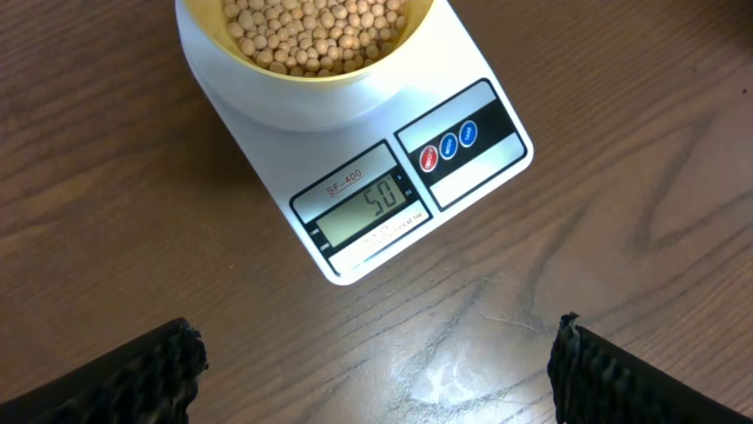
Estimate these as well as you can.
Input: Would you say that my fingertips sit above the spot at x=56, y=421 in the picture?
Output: Yes.
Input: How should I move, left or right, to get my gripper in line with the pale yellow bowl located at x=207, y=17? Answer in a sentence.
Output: Compared with the jaws, the pale yellow bowl located at x=207, y=17 is off to the left.
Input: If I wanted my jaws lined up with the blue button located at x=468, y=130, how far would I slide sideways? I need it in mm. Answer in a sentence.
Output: The lateral offset of the blue button located at x=468, y=130 from the gripper fingertips is 54 millimeters right.
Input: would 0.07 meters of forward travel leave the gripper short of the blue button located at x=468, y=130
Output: yes
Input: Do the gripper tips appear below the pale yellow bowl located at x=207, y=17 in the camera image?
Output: Yes.
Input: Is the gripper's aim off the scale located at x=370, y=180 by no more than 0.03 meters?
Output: yes
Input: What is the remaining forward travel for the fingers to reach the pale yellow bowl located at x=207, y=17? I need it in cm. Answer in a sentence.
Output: Along where the gripper points, the separation between its tips and the pale yellow bowl located at x=207, y=17 is 11.6 centimeters.
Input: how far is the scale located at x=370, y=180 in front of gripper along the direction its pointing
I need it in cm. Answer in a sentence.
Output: Along where the gripper points, the separation between its tips and the scale located at x=370, y=180 is 13.8 centimeters.
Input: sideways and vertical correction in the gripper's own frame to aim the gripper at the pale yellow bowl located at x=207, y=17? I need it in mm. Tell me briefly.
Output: Move the gripper 75 millimeters left and 76 millimeters up.
